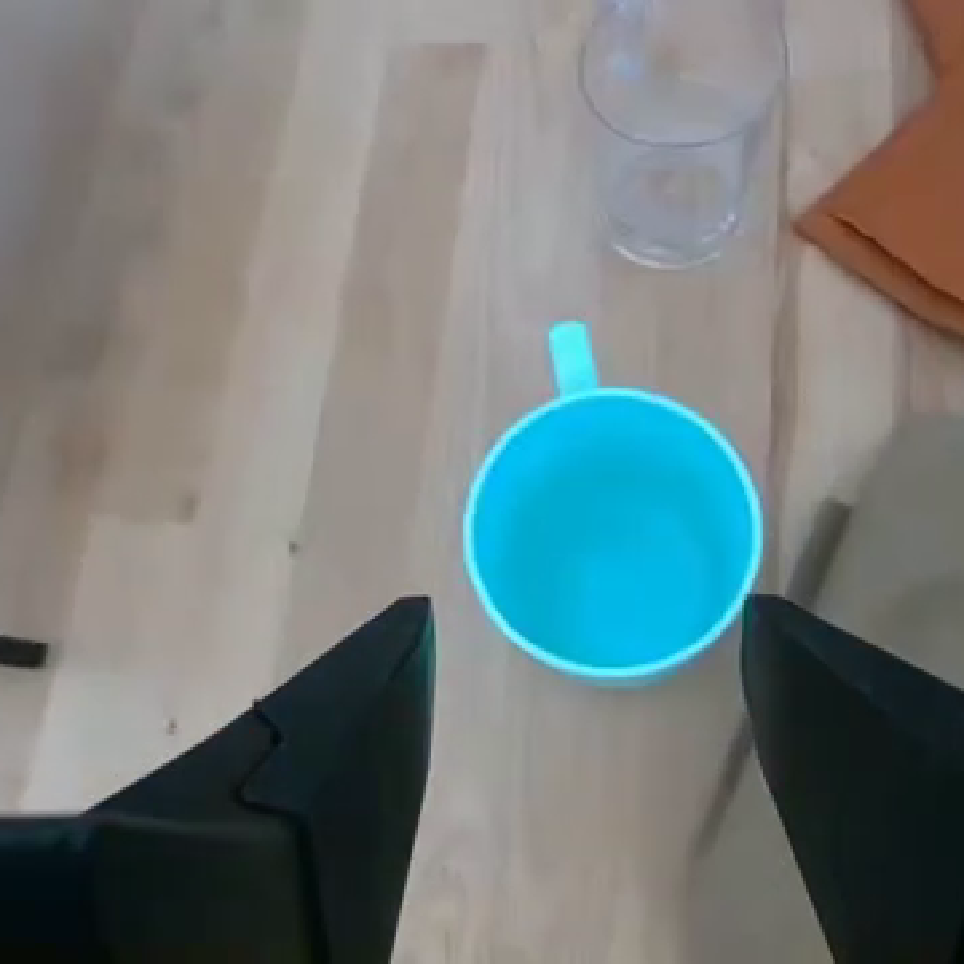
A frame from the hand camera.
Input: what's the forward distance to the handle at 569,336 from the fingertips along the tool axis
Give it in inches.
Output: 7.3
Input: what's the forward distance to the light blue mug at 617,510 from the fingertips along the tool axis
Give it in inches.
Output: 8.3
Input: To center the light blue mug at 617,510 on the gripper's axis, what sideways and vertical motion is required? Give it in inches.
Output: right by 1.1, down by 2.5
